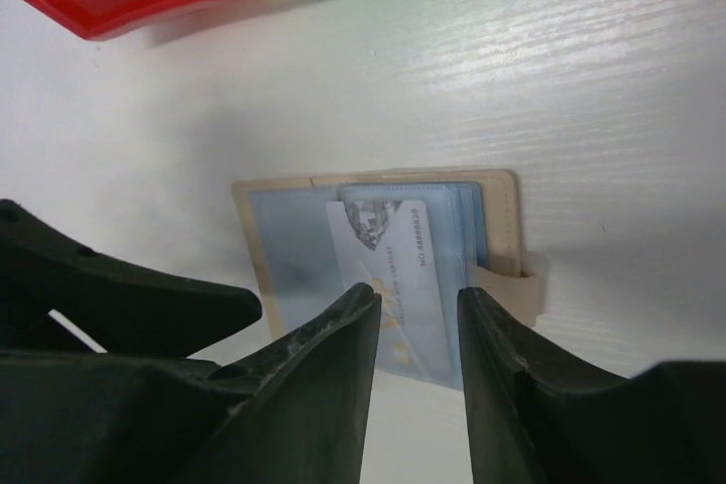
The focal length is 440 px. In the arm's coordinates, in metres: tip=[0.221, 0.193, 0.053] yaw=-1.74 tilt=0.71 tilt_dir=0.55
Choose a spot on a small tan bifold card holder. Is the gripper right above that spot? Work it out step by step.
Small tan bifold card holder: pixel (511, 286)
Where the gripper would land: (465, 255)
Offset right in the image ≈ 0.021 m
Offset up in the image ≈ -0.010 m
Image right, in the arm's axes = (cos(yaw), sin(yaw)) = (cos(-1.74), sin(-1.74)) = (-0.168, -0.986)
Image up, in the arm's axes = (-sin(yaw), cos(yaw)) = (0.986, -0.168)
Move = offset right * image right + offset up * image up = 0.021 * (-0.168, -0.986) + (-0.010) * (0.986, -0.168) = (-0.013, -0.019) m
New position = tip + move = (0.221, 0.193) + (-0.013, -0.019) = (0.208, 0.174) m
Length of the move = sqrt((-0.013)^2 + (-0.019)^2) = 0.023 m
Lined up (within 0.02 m)? 0.023 >= 0.02, so no
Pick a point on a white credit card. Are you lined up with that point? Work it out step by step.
White credit card: pixel (381, 231)
Where the gripper would land: (465, 255)
Offset right in the image ≈ -0.044 m
Offset up in the image ≈ 0.002 m
Image right, in the arm's axes = (cos(yaw), sin(yaw)) = (cos(-1.74), sin(-1.74)) = (-0.168, -0.986)
Image up, in the arm's axes = (-sin(yaw), cos(yaw)) = (0.986, -0.168)
Move = offset right * image right + offset up * image up = -0.044 * (-0.168, -0.986) + 0.002 * (0.986, -0.168) = (0.009, 0.043) m
New position = tip + move = (0.221, 0.193) + (0.009, 0.043) = (0.230, 0.236) m
Length of the move = sqrt(0.009^2 + 0.043^2) = 0.044 m
Lined up (within 0.02 m)? 0.044 >= 0.02, so no
